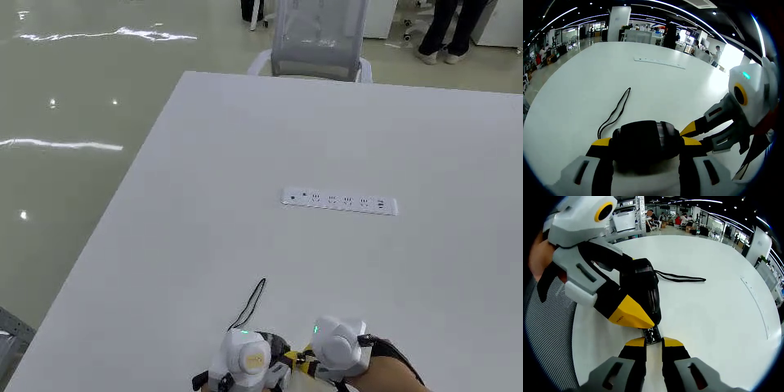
- What's the depth to the black tape measure @ [642, 290]?
(a) 8.8 centimetres
(b) 5.0 centimetres
- a
- Which one is more distant from the lens: the spot at [674, 346] or the spot at [725, 285]?
(a) the spot at [674, 346]
(b) the spot at [725, 285]
- b
- Please tell me the depth of the spot at [679, 325] as seen from the camera.
(a) 13.3 centimetres
(b) 7.5 centimetres
- a
- Is the spot at [651, 250] nearer the camera than the spot at [703, 273] is?
(a) Yes
(b) No
- b
- The spot at [658, 366] — depth?
(a) 9.6 centimetres
(b) 17.0 centimetres
- a
- Estimate the true distance between the spot at [651, 250] and the black tape measure @ [642, 290].
(a) 46.1 centimetres
(b) 26.1 centimetres
(c) 81.4 centimetres
- b
- Say the depth of the spot at [595, 268].
(a) 3.3 centimetres
(b) 6.5 centimetres
- b
